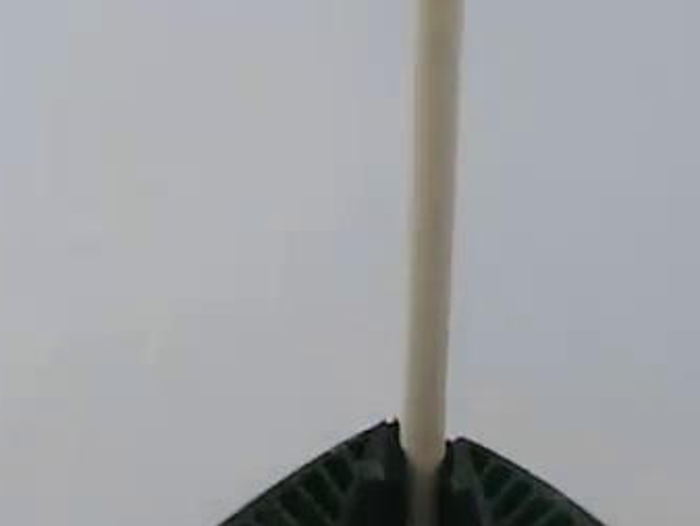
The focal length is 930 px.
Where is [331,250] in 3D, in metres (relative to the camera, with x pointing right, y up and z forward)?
(-0.009, 0.006, 0.469)

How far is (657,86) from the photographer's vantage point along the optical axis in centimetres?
38.9

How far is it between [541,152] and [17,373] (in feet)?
1.07

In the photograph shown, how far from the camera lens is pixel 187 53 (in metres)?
0.50

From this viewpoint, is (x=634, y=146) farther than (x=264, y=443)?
No

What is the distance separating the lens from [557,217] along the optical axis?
1.348 ft

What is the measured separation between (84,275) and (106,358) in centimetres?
4.7

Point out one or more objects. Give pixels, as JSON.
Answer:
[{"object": "wooden chopstick", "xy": [433, 223]}]

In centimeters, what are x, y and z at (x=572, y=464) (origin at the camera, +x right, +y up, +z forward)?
(9.8, -9.0, 40.6)

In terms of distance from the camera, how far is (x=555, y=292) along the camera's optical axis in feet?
1.35

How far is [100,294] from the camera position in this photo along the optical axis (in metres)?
0.53

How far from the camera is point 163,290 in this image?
0.52 m

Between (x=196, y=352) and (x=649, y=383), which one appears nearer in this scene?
(x=649, y=383)

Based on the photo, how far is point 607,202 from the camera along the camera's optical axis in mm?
400

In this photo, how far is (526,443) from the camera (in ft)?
1.37

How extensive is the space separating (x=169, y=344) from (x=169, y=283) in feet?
0.10

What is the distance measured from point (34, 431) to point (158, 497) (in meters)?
0.09
